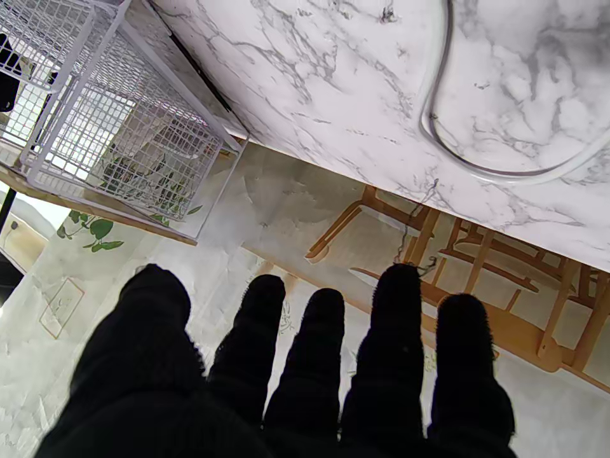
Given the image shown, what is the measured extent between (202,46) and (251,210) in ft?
1.47

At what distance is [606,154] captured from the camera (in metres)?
0.20

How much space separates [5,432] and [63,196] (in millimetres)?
801

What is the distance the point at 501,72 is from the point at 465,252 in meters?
0.47

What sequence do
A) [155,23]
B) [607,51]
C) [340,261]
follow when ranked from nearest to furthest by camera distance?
[607,51] < [155,23] < [340,261]

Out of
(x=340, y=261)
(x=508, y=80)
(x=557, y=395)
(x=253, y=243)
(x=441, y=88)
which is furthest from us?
(x=253, y=243)

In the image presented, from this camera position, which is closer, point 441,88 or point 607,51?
point 607,51

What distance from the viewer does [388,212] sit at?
0.67 metres

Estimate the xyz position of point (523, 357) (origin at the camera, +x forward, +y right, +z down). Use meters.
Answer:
(0.517, 0.322, 0.189)

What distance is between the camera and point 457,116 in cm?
23.8

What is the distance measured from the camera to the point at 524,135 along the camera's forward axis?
8.74 inches

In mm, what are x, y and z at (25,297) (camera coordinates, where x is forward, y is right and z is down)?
(861, -731, 178)

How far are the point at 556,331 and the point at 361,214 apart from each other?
35.6 cm

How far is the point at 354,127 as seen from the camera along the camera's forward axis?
326mm

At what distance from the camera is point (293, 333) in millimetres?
610

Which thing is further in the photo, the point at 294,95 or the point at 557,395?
the point at 557,395

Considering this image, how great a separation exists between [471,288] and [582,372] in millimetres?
179

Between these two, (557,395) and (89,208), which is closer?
(89,208)

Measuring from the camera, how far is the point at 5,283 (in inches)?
111.58

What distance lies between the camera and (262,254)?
2.280 ft

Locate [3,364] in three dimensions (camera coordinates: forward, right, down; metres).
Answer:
(0.800, -0.745, 0.333)

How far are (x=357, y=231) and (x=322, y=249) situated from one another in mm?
73

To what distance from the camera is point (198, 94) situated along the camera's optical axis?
1.375ft
